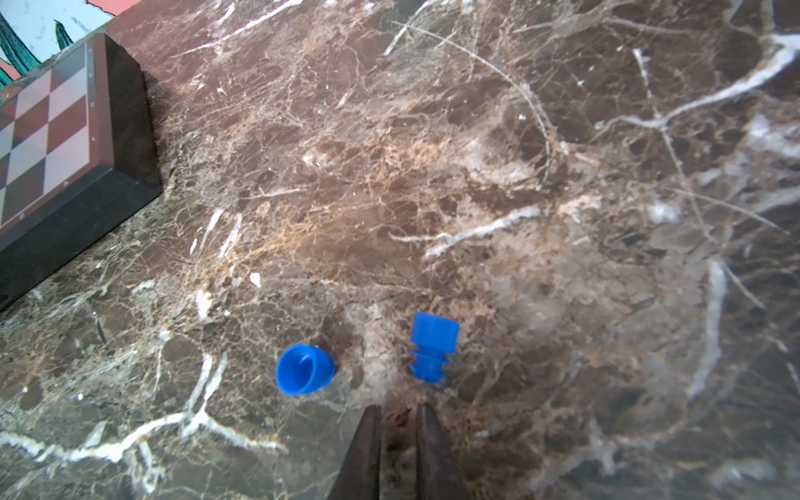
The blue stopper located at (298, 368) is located 3.9 centimetres from the end effector's fingertips.
